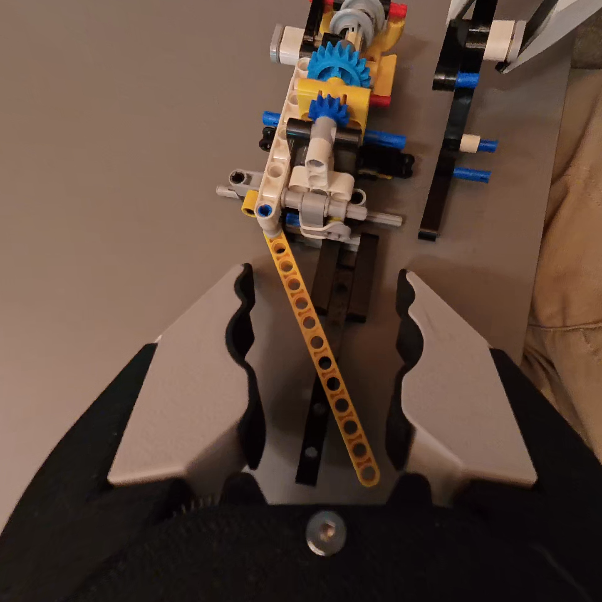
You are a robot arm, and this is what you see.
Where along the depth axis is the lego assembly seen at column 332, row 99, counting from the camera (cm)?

10.8

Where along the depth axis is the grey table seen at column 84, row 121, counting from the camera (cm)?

18.2

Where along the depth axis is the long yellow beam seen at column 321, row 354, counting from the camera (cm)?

12.2

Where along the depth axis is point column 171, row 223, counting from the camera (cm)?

16.6

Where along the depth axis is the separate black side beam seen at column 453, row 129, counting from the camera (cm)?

14.5

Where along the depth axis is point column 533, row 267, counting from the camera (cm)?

14.8

